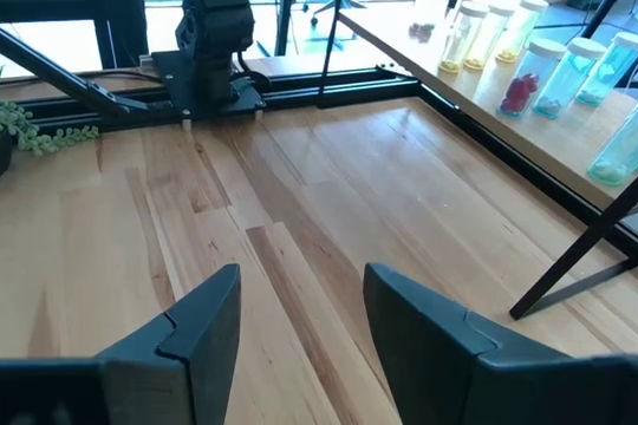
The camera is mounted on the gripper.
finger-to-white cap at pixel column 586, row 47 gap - 350 mm.
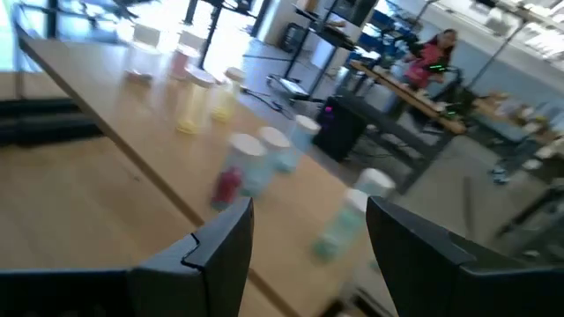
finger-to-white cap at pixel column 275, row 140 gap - 129 mm.
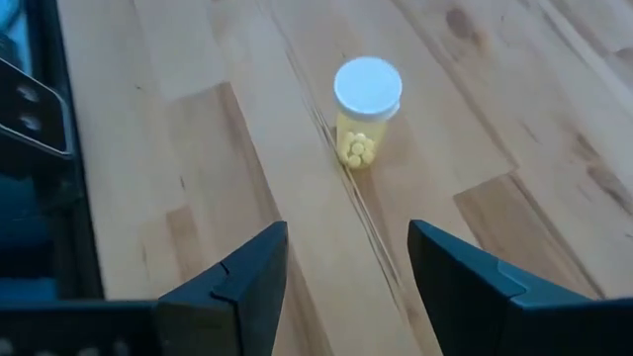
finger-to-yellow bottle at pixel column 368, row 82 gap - 57 mm.
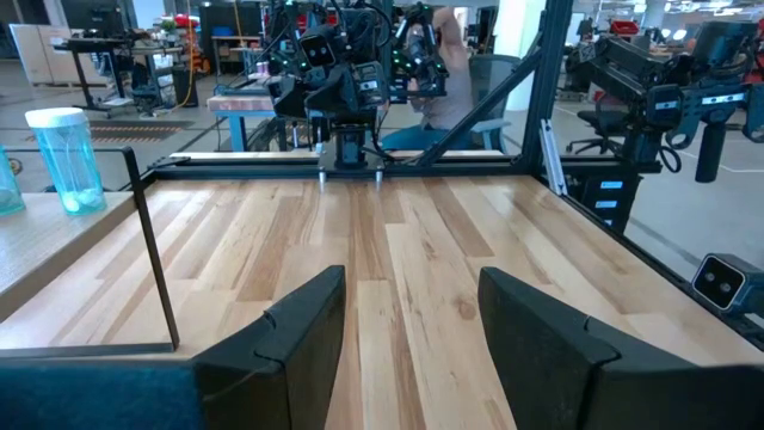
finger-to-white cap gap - 239 mm.
